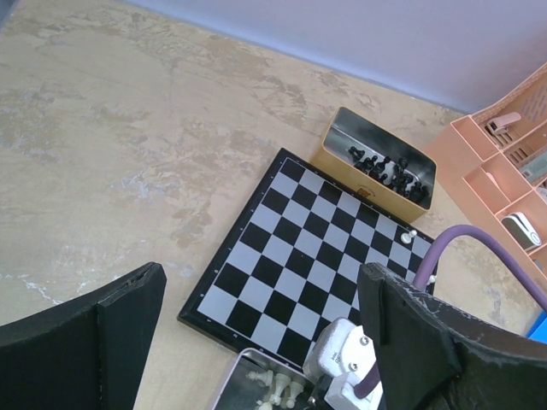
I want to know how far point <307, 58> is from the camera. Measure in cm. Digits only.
72.4
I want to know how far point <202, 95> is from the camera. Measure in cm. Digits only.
56.0
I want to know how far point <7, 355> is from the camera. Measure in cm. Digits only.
6.4
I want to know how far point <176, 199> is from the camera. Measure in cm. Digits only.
45.8
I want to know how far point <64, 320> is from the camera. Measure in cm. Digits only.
8.5
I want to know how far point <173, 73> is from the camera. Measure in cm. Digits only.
56.3
